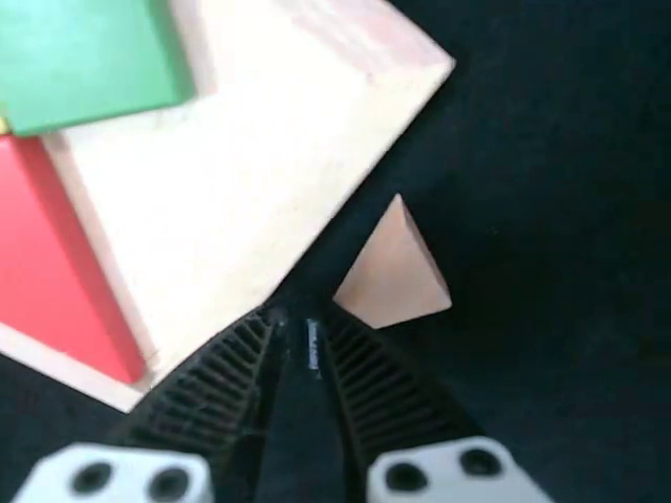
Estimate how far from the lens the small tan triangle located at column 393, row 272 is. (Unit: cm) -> 11.1
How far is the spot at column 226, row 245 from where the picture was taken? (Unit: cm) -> 11.1
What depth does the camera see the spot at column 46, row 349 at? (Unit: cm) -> 12.0
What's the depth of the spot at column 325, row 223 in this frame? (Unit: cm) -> 10.3
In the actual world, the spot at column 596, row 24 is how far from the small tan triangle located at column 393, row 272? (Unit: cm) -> 6.3
